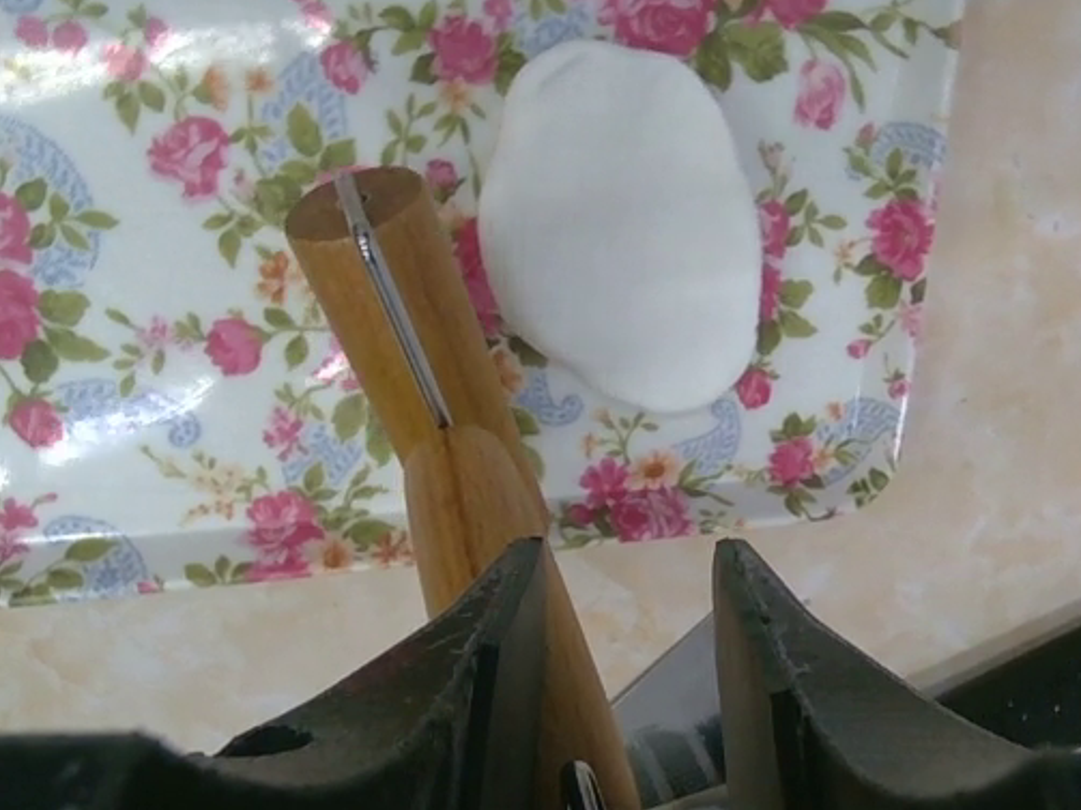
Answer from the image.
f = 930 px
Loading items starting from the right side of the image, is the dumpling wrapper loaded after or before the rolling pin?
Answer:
Before
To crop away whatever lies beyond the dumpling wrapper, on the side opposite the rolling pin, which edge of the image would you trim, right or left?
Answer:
Right
